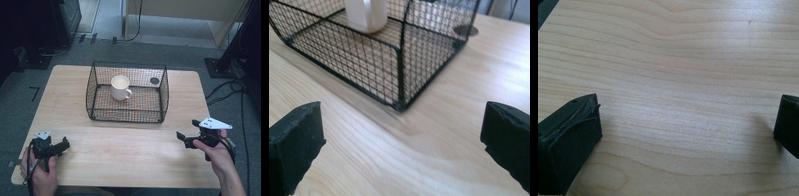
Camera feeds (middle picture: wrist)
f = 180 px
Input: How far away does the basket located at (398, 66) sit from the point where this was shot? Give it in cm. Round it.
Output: Depth: 17 centimeters.
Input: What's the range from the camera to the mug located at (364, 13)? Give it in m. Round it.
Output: Depth: 0.32 meters.
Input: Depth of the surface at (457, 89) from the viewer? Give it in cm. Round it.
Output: Roughly 27 centimeters.
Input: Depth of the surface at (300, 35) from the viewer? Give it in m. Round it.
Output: The surface at (300, 35) sits about 0.38 meters away.
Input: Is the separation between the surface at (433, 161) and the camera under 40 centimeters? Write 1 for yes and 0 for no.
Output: 1
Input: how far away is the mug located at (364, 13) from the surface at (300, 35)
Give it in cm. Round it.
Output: It's about 17 centimeters.
